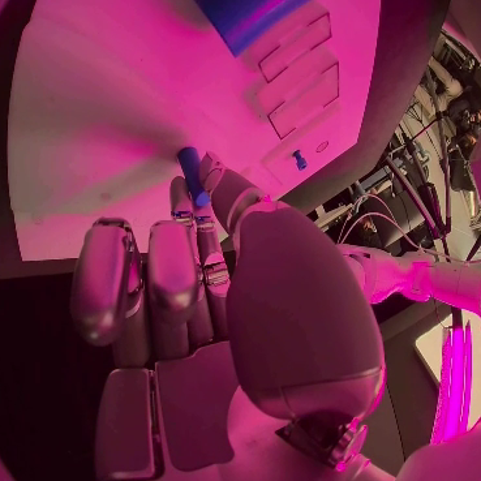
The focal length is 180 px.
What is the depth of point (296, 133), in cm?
18.5
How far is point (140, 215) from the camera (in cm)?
17.6
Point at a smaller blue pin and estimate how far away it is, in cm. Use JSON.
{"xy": [189, 159], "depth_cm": 12.7}
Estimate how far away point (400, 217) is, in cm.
110.4
